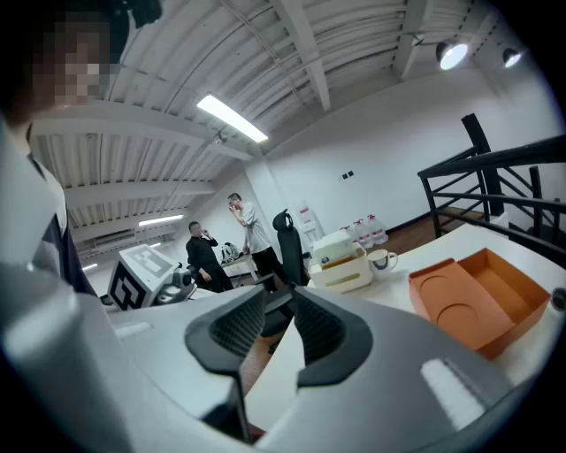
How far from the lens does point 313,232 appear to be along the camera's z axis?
244.4 centimetres

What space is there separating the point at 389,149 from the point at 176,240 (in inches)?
269.37

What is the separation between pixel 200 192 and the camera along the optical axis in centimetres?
318.5

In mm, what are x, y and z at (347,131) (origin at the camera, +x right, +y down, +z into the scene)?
(1325, -1809, 2197)

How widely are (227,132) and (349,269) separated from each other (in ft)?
9.068

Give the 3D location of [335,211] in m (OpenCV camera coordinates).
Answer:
(1.126, -0.214, 2.608)

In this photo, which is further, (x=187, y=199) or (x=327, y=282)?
(x=187, y=199)

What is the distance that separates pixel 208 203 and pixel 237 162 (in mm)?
1583

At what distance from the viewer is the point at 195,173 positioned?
2807mm

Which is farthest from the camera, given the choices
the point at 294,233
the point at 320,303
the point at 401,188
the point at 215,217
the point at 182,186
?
the point at 215,217

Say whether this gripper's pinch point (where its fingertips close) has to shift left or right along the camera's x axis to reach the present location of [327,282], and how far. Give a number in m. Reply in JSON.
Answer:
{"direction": "right", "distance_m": 0.172}

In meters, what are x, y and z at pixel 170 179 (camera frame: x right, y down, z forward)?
(-2.482, -0.974, 2.437)

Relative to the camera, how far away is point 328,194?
8.530ft

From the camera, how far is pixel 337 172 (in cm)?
245.6

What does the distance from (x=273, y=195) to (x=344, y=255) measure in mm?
2589

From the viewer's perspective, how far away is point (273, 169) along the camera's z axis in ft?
9.521

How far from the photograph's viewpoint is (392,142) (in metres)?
1.888

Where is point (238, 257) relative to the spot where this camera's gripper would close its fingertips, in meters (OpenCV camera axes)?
(-0.870, 0.688, 2.562)

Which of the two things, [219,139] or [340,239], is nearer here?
[340,239]

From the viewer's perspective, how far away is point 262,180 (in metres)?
2.924

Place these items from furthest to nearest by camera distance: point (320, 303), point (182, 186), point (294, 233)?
point (182, 186), point (294, 233), point (320, 303)

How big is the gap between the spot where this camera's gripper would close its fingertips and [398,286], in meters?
0.464

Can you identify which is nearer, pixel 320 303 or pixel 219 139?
pixel 320 303

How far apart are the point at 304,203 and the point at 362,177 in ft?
4.121

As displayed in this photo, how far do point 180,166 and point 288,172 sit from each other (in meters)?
2.298

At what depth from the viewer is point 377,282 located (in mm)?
394

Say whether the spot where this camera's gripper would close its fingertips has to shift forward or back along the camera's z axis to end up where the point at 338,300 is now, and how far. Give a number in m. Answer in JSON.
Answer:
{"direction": "back", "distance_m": 0.032}
